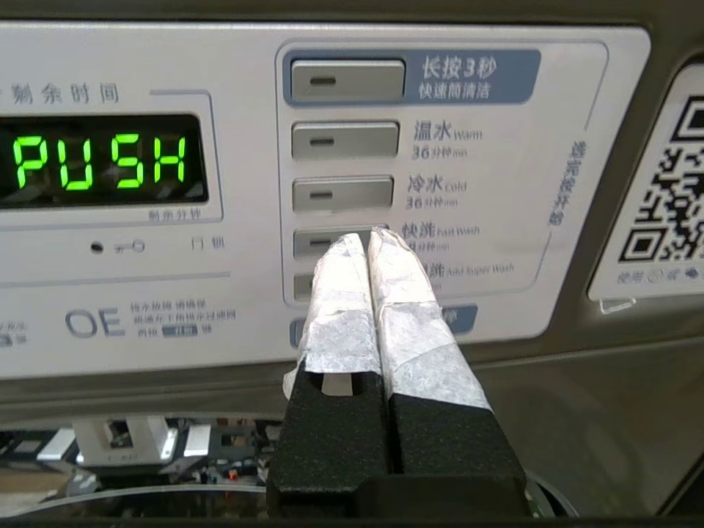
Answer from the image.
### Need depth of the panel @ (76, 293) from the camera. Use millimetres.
145 mm

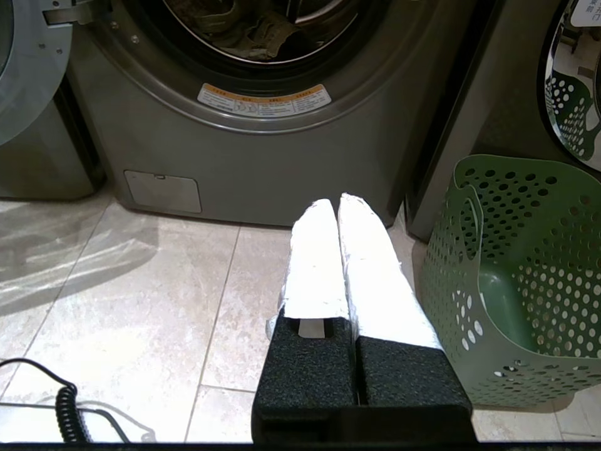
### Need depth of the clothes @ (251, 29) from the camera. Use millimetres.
659 mm

